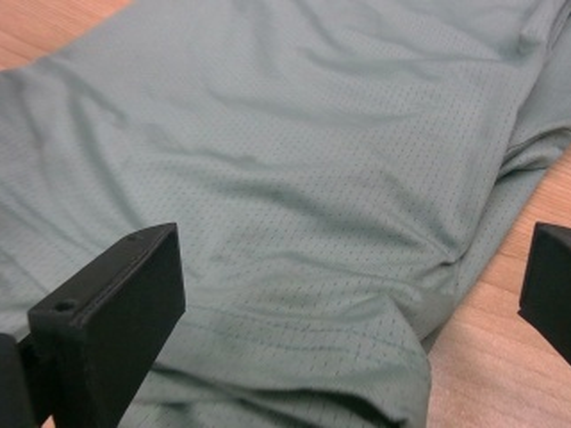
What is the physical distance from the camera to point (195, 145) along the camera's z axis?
16.8 centimetres

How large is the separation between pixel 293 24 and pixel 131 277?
7.80 inches

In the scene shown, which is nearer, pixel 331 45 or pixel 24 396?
pixel 24 396

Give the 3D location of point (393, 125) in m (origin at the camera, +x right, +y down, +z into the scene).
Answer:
(0.043, -0.035, 0.151)

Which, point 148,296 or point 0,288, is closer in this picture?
point 148,296

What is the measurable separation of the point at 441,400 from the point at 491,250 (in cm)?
5.6

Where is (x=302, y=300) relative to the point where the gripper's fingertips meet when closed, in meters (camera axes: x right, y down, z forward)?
(-0.013, 0.019, 0.012)

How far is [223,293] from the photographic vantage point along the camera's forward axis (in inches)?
5.13

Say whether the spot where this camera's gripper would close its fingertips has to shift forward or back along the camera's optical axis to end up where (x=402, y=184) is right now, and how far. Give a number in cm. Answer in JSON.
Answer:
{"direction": "forward", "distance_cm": 2.7}

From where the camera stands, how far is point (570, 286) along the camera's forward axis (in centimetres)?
7.4

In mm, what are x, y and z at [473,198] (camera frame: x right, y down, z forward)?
(67, -5, 133)

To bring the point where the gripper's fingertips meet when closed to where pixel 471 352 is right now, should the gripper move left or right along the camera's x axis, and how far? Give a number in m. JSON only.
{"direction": "right", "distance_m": 0.041}

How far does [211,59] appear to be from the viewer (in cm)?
21.5

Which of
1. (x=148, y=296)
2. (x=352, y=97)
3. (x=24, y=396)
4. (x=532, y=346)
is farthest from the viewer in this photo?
(x=352, y=97)

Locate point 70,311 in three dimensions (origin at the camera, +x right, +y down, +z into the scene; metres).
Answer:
(-0.032, 0.015, 0.061)

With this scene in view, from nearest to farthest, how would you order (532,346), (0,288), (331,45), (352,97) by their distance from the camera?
1. (532,346)
2. (0,288)
3. (352,97)
4. (331,45)

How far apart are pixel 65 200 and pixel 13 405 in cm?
12.1

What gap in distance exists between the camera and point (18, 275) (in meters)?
0.143

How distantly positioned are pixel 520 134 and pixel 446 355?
3.51 inches

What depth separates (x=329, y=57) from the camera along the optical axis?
0.205m

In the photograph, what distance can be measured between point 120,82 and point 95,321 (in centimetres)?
18.2

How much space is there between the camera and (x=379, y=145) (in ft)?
0.480

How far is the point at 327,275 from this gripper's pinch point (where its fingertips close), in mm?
20

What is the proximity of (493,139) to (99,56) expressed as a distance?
8.34 inches

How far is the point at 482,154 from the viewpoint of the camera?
0.448ft

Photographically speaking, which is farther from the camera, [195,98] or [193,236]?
[195,98]

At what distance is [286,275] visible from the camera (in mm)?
132
